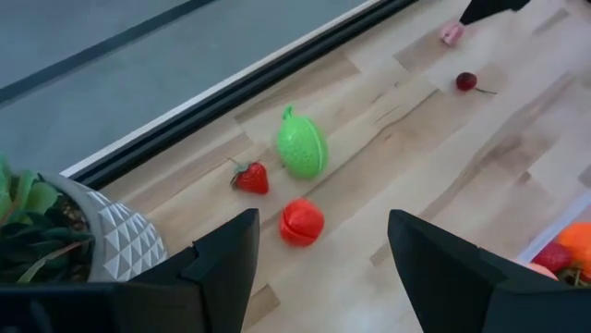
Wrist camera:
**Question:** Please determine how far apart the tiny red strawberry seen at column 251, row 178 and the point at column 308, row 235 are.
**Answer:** 0.081m

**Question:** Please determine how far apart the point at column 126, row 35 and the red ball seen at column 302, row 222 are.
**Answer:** 1.583m

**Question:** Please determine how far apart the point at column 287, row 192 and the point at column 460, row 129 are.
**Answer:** 0.229m

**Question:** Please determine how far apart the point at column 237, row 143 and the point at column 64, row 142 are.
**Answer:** 1.238m

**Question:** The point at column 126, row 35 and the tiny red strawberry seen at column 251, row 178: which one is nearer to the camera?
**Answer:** The tiny red strawberry seen at column 251, row 178

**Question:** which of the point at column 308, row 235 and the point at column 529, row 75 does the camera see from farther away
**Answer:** The point at column 529, row 75

